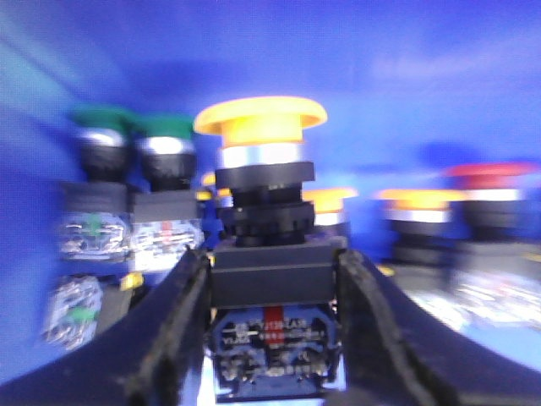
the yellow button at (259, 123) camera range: 11.5 centimeters
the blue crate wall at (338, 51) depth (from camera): 18.7 centimeters
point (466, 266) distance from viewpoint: 20.6 centimeters
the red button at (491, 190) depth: 20.6 centimeters
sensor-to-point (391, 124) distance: 23.9 centimeters
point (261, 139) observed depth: 11.5 centimeters
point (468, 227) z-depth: 21.1 centimeters
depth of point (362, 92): 22.8 centimeters
